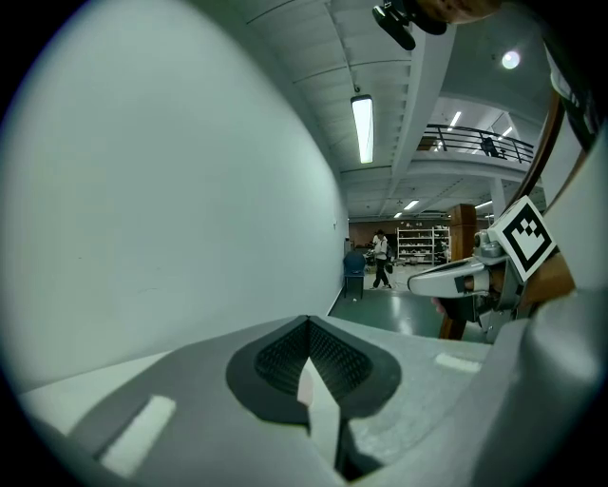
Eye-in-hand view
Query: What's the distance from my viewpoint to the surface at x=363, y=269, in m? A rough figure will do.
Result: 2.4 meters
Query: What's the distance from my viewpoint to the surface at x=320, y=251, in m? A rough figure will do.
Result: 1.4 meters
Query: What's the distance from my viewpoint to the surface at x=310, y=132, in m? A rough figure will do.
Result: 1.3 meters
